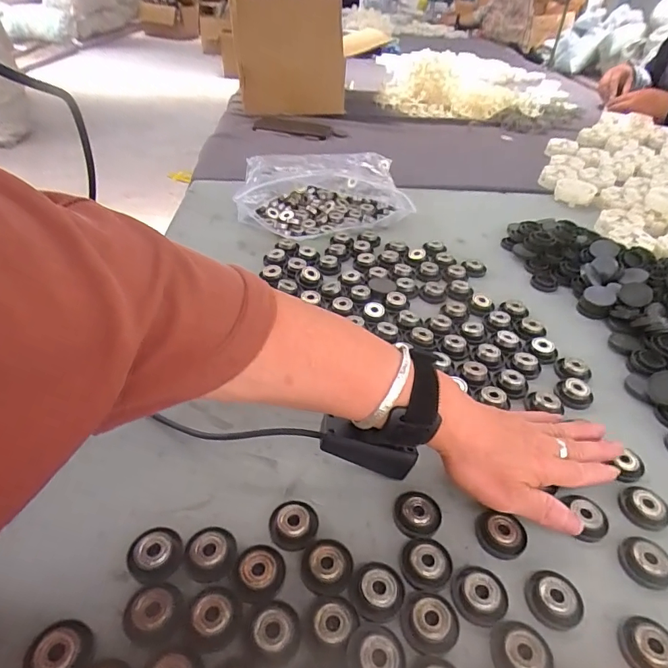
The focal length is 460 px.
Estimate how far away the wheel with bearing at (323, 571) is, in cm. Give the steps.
Endpoints: (327, 539), (327, 595)
True size ≈ 3.6 cm
Size in the image = 595 - 539 = 56 px
Depth = focal length · true size / size in the image = 460 · 3.6 / 56 = 29.6 cm
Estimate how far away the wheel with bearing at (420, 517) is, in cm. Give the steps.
Endpoints: (393, 514), (441, 514)
True size ≈ 3.4 cm
Size in the image = 441 - 393 = 48 px
Depth = focal length · true size / size in the image = 460 · 3.4 / 48 = 32.6 cm
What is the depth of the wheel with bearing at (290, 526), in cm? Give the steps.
Endpoints: (293, 500), (293, 551)
True size ≈ 3.4 cm
Size in the image = 551 - 500 = 51 px
Depth = focal length · true size / size in the image = 460 · 3.4 / 51 = 30.7 cm
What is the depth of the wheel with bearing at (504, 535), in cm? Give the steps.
Endpoints: (475, 534), (527, 534)
True size ≈ 3.5 cm
Size in the image = 527 - 475 = 52 px
Depth = focal length · true size / size in the image = 460 · 3.5 / 52 = 31.0 cm
